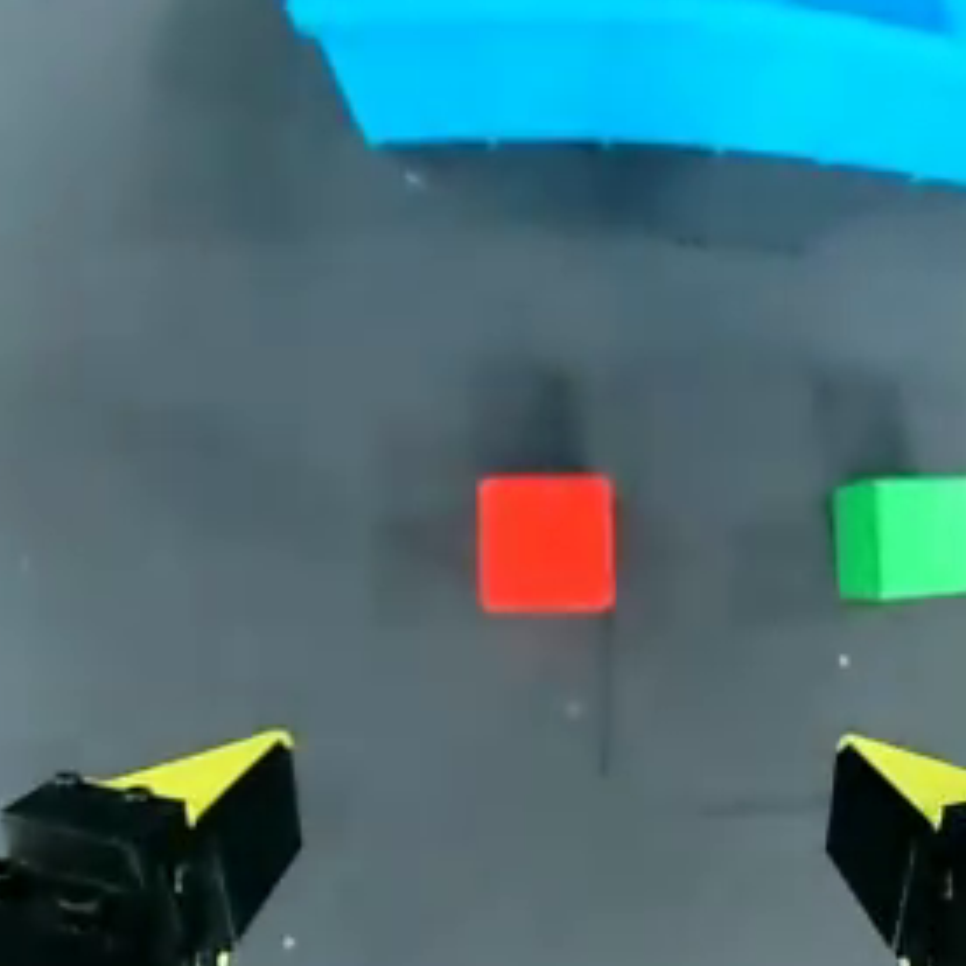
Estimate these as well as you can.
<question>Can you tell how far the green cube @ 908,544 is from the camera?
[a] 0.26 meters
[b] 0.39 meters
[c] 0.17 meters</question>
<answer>c</answer>
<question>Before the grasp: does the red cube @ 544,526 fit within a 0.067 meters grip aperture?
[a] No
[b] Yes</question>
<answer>b</answer>
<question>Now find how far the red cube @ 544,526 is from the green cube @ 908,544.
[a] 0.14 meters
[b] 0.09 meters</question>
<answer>b</answer>
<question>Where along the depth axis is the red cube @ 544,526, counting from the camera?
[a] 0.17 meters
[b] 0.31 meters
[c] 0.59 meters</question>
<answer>a</answer>
